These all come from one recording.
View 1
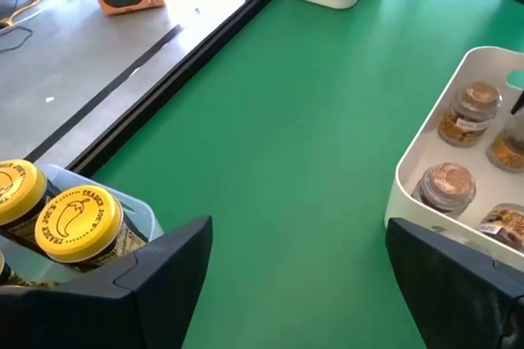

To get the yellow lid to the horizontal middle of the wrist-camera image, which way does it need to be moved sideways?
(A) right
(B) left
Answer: A
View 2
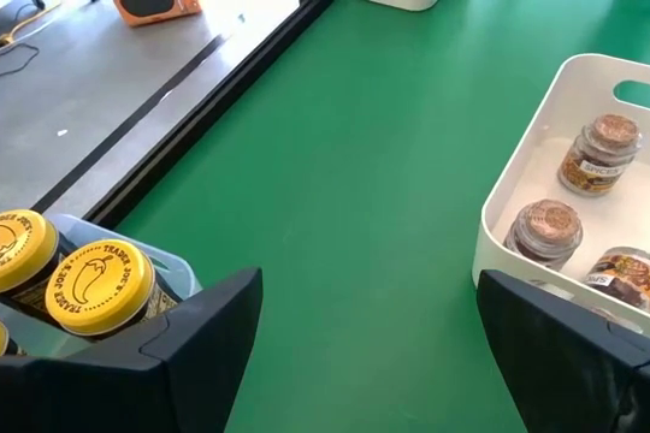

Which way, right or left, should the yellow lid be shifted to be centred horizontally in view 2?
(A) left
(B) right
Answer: B
